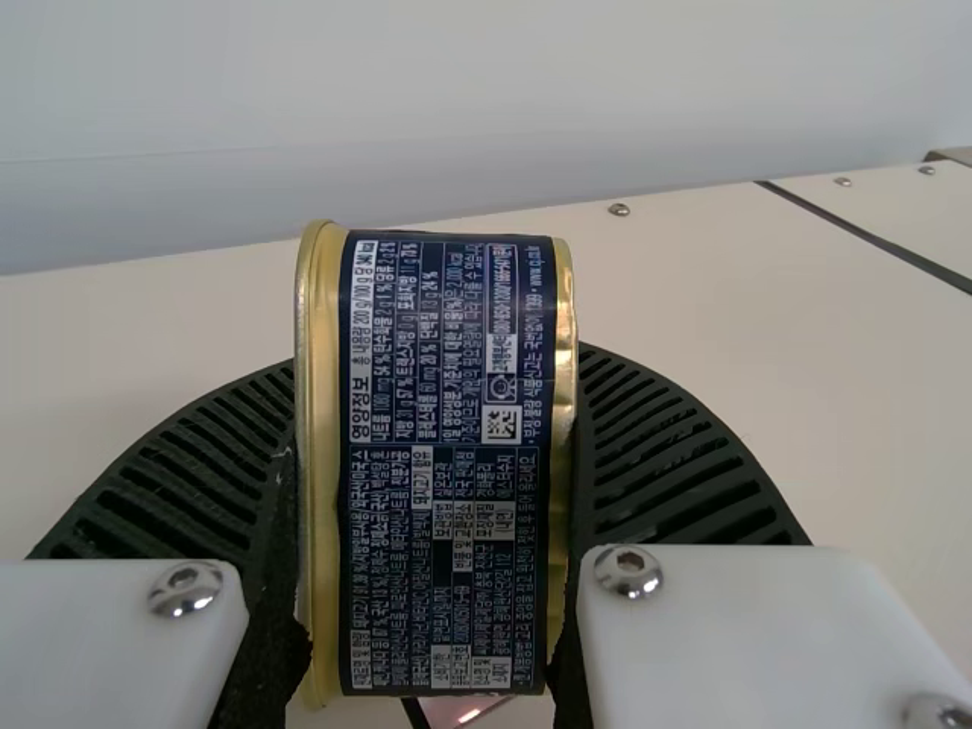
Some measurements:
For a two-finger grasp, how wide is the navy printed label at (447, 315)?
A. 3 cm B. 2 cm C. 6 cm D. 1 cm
A.

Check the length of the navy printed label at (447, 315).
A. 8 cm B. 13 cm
A.

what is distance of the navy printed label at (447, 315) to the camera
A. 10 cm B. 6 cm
A.

